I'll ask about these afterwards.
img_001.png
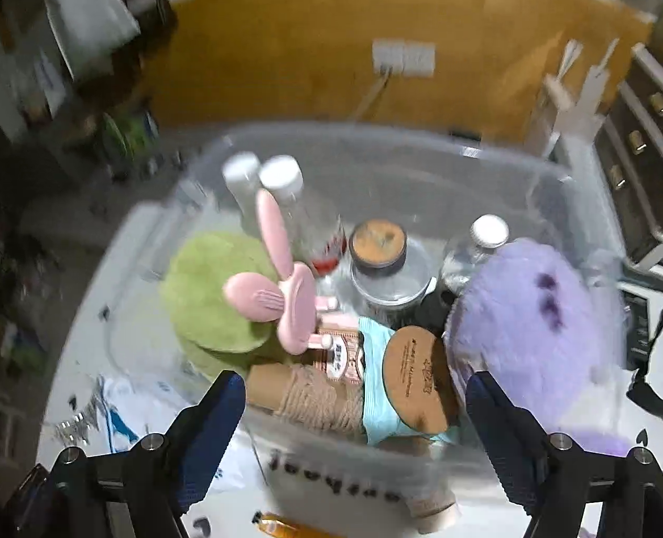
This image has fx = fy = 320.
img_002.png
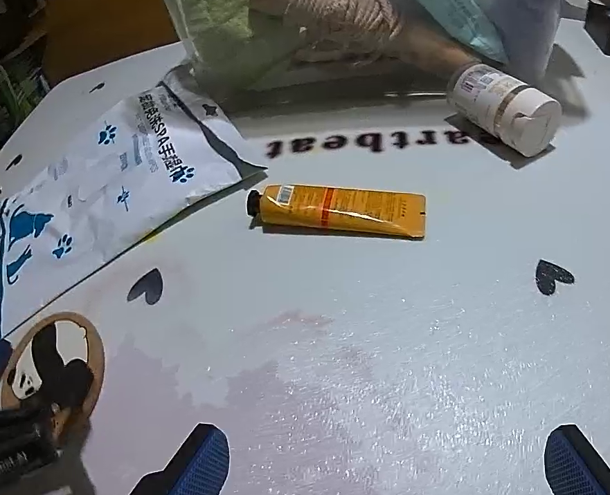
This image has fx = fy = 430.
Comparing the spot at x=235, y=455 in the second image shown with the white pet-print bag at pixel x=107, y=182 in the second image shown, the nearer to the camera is the spot at x=235, y=455 in the second image shown.
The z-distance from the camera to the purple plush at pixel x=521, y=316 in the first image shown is 17.7 cm.
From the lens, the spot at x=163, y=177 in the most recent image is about 31.7 cm away.
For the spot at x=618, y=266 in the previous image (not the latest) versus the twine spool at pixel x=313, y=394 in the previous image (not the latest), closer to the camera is the twine spool at pixel x=313, y=394 in the previous image (not the latest).
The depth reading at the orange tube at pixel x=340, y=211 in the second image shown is 26.0 cm.
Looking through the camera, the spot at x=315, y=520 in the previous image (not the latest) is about 30.6 cm away.
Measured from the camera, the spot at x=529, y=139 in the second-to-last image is 76.3 cm away.
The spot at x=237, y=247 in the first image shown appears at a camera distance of 27.6 cm.
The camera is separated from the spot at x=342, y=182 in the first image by 36.2 cm.
